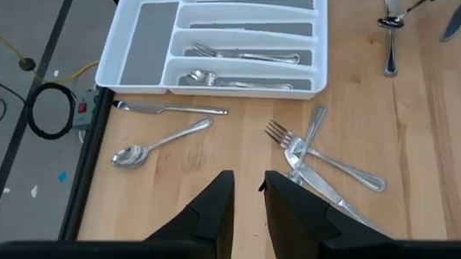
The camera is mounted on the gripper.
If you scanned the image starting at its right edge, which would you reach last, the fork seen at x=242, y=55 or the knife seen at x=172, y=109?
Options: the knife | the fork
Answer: the knife
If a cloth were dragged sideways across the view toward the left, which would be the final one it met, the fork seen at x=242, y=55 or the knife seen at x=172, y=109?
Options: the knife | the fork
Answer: the knife
